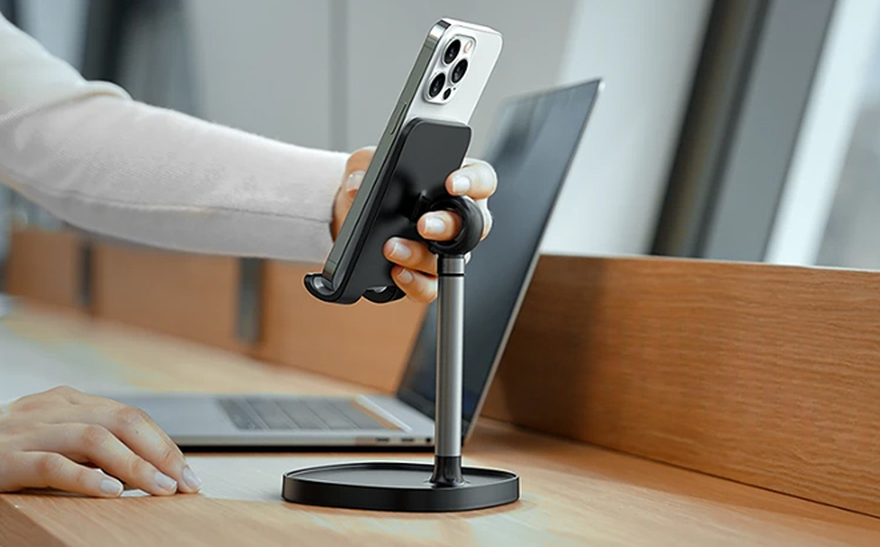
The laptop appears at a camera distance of 1033 millimeters.
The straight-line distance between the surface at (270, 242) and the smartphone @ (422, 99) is 270 millimeters.
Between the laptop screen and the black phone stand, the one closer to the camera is the black phone stand.
